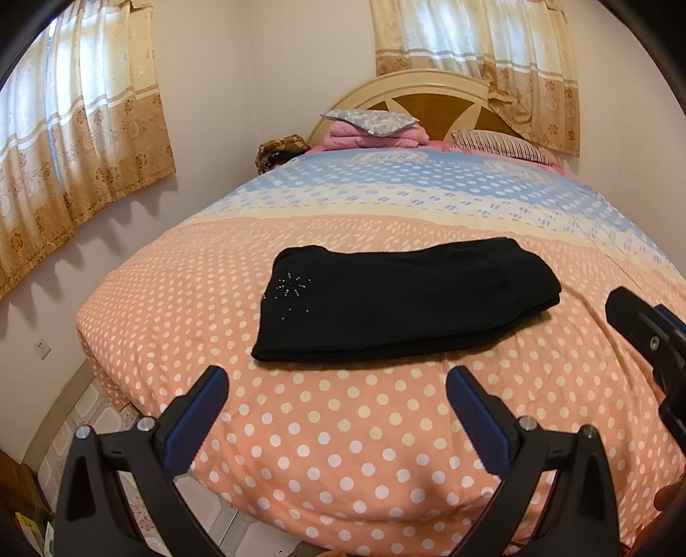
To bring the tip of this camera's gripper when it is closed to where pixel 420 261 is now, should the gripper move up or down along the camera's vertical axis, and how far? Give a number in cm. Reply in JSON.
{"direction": "up", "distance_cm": 7.0}

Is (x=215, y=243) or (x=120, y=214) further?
(x=120, y=214)

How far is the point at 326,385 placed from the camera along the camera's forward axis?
0.643 ft

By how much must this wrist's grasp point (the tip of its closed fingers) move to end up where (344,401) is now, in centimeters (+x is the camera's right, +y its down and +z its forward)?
(0.8, 4.5, 5.2)

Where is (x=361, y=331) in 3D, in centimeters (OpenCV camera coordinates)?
(2.1, 3.0, 20.4)

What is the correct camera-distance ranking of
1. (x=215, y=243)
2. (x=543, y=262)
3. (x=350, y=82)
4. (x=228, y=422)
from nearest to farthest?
(x=228, y=422)
(x=543, y=262)
(x=215, y=243)
(x=350, y=82)

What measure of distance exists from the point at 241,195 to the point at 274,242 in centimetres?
40.4

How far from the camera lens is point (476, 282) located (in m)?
0.221

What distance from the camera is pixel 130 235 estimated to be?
3.486ft

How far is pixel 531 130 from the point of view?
110.3cm

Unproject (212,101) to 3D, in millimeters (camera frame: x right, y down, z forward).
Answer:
(-833, -1311, 1304)

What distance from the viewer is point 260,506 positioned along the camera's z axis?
0.129 m

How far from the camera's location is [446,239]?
362 mm

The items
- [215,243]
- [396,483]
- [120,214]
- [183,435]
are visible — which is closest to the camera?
[183,435]

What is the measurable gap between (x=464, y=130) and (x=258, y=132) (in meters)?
1.568

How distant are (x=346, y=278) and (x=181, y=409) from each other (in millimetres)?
205

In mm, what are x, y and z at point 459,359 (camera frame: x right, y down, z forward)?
(105, 56, 198)

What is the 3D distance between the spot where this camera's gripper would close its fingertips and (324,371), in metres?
0.083

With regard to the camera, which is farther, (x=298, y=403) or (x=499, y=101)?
(x=499, y=101)

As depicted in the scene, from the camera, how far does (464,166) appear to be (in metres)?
0.790

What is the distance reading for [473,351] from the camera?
201 mm

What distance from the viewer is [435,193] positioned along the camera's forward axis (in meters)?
0.536

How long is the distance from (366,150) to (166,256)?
3.525 ft

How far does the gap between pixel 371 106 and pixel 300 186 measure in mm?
1274

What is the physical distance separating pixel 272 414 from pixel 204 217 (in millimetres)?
587

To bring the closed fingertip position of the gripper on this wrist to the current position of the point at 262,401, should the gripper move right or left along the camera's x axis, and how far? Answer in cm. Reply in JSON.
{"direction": "left", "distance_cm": 5.6}
